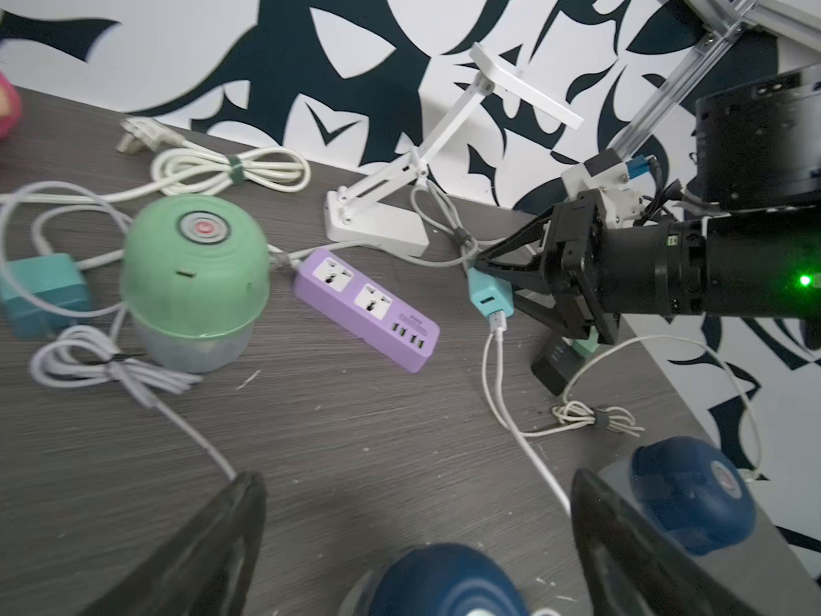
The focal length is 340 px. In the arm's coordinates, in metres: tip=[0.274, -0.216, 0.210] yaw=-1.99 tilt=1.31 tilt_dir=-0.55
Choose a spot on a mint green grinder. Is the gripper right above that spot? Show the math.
Mint green grinder: at (196, 264)
Going straight down, the gripper lands at: (270, 598)
Gap right in the image ≈ -0.102 m
Gap up in the image ≈ 0.125 m
Image right, in the arm's axes = (cos(yaw), sin(yaw)) = (cos(-1.99), sin(-1.99)) = (-0.407, -0.913)
Image up, in the arm's axes = (-sin(yaw), cos(yaw)) = (0.913, -0.407)
Move = gap right · image right + gap up · image up = -0.102 · (-0.407, -0.913) + 0.125 · (0.913, -0.407) = (0.156, 0.042) m
Target = tip + move = (0.274, -0.216) + (0.156, 0.042) = (0.430, -0.174) m
Length of the move = √(0.156² + 0.042²) = 0.162 m
Lined up (within 0.02 m)? 0.162 ≥ 0.02, so no
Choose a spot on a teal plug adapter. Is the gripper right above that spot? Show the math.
Teal plug adapter: at (490, 291)
Going straight down, the gripper lands at: (270, 598)
Gap right in the image ≈ 0.100 m
Gap up in the image ≈ 0.175 m
Image right, in the arm's axes = (cos(yaw), sin(yaw)) = (cos(-1.99), sin(-1.99)) = (-0.407, -0.913)
Image up, in the arm's axes = (-sin(yaw), cos(yaw)) = (0.913, -0.407)
Move = gap right · image right + gap up · image up = 0.100 · (-0.407, -0.913) + 0.175 · (0.913, -0.407) = (0.119, -0.163) m
Target = tip + move = (0.274, -0.216) + (0.119, -0.163) = (0.393, -0.379) m
Length of the move = √(0.119² + (-0.163)²) = 0.202 m
Lined up (within 0.02 m)? 0.202 ≥ 0.02, so no
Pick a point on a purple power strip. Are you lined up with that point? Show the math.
Purple power strip: at (333, 287)
Going straight down, the gripper lands at: (270, 598)
Gap right in the image ≈ -0.010 m (as if seen from straight overhead; perspective puts the point's pixel right of the landing spot)
Gap up in the image ≈ 0.226 m
Image right, in the arm's axes = (cos(yaw), sin(yaw)) = (cos(-1.99), sin(-1.99)) = (-0.407, -0.913)
Image up, in the arm's axes = (-sin(yaw), cos(yaw)) = (0.913, -0.407)
Move = gap right · image right + gap up · image up = -0.010 · (-0.407, -0.913) + 0.226 · (0.913, -0.407) = (0.210, -0.083) m
Target = tip + move = (0.274, -0.216) + (0.210, -0.083) = (0.484, -0.299) m
Length of the move = √(0.210² + (-0.083)²) = 0.226 m
Lined up (within 0.02 m)? 0.226 ≥ 0.02, so no
